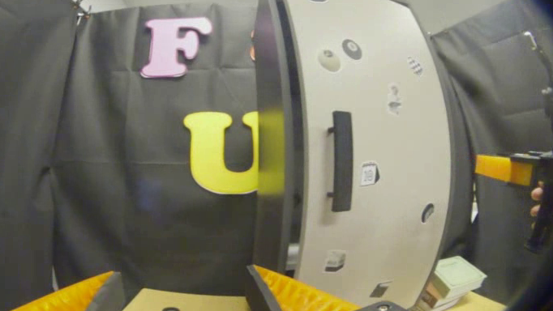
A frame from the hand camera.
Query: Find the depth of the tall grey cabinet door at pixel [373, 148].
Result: roughly 423 mm
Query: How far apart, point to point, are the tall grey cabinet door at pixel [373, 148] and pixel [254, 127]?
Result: roughly 589 mm
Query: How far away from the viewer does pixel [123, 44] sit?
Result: roughly 904 mm
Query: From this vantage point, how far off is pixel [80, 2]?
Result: roughly 851 mm
